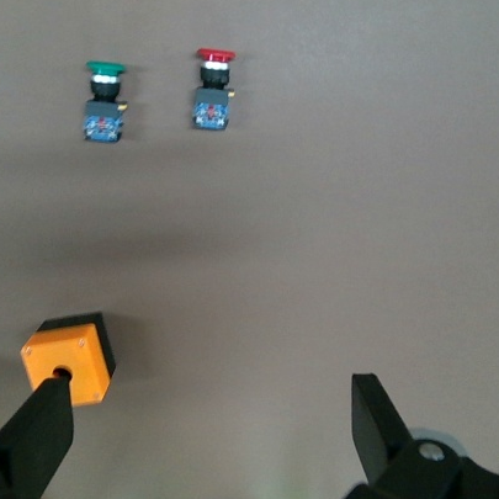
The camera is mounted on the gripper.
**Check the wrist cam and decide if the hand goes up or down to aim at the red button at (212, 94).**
up

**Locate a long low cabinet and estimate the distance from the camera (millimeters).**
not in this picture

